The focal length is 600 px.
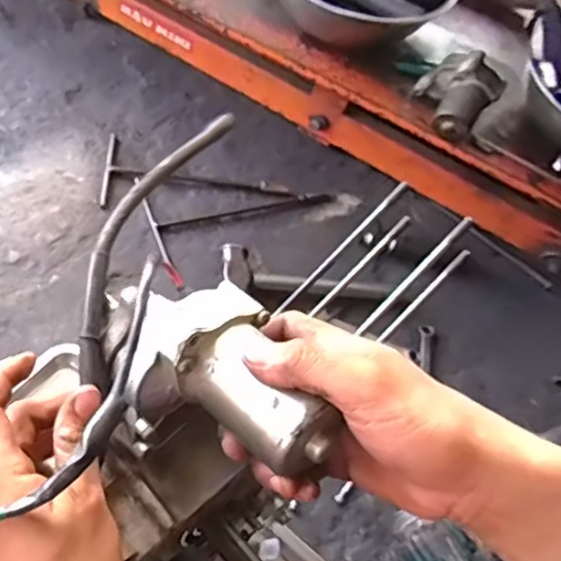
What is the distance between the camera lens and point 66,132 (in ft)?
3.165

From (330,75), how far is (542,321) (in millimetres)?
467

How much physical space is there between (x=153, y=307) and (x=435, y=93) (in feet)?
2.386

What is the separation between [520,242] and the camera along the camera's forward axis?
1036 millimetres

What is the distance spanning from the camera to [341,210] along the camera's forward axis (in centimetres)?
101.6

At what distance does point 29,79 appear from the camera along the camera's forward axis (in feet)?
3.310

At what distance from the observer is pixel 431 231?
3.398 ft

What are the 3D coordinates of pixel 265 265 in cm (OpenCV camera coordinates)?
(-3.4, -1.9, 92.1)

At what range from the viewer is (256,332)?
0.325 m

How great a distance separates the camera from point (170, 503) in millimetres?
335

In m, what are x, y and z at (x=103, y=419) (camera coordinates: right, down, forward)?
(-0.083, 0.065, 0.262)

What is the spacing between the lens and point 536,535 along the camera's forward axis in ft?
0.982

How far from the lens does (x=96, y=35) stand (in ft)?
3.676

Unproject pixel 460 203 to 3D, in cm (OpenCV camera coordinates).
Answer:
(26.0, -11.5, 104.6)
